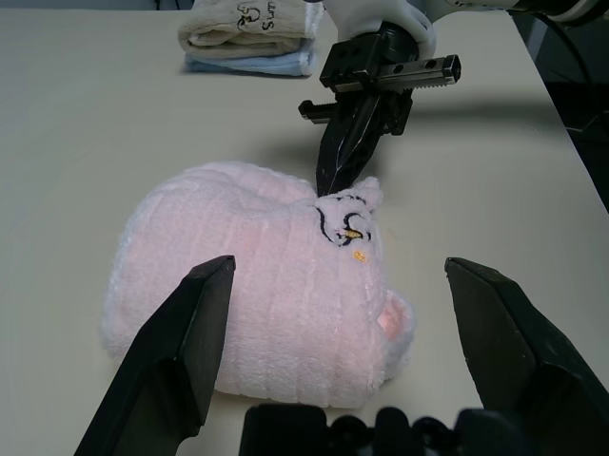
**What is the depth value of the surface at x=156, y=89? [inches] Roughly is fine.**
19 in or so.

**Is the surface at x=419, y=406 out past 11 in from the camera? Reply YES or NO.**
NO

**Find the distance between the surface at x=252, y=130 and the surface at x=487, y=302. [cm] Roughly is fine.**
Roughly 34 cm.

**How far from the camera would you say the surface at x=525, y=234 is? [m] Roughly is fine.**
Somewhere near 0.26 m.

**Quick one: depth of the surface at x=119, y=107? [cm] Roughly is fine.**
Maybe 46 cm.

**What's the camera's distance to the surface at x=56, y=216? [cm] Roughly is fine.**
31 cm.

